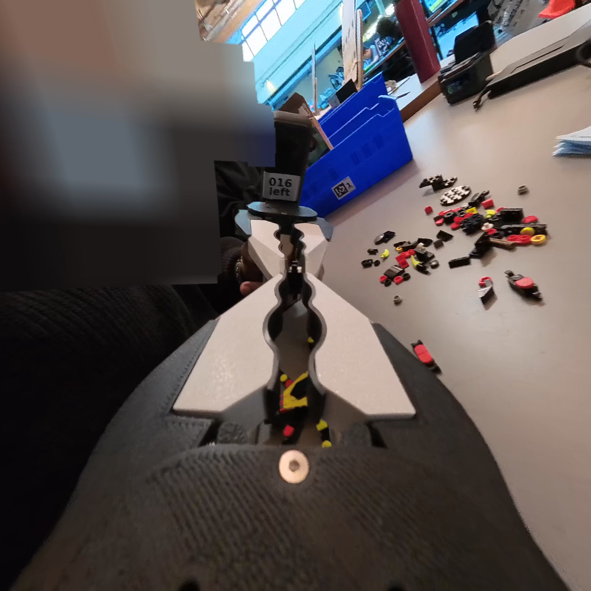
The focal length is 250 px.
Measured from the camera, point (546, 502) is 104 mm away.
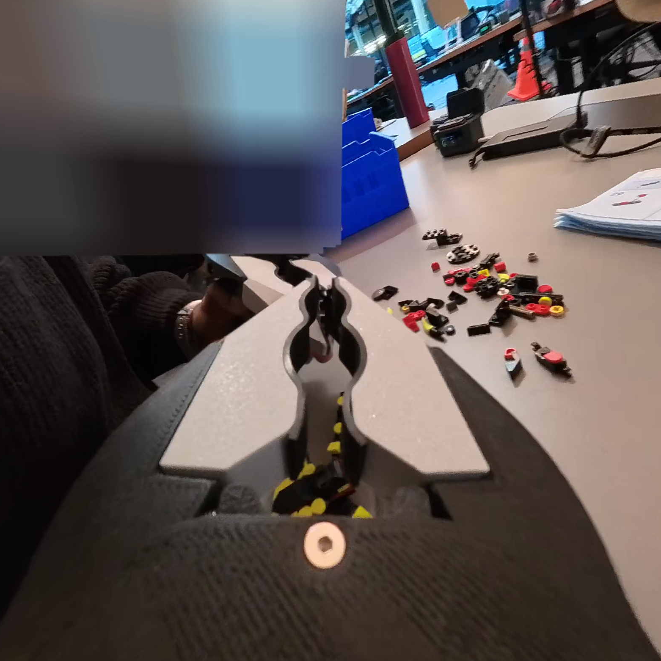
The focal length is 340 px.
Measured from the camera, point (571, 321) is 229 mm away.
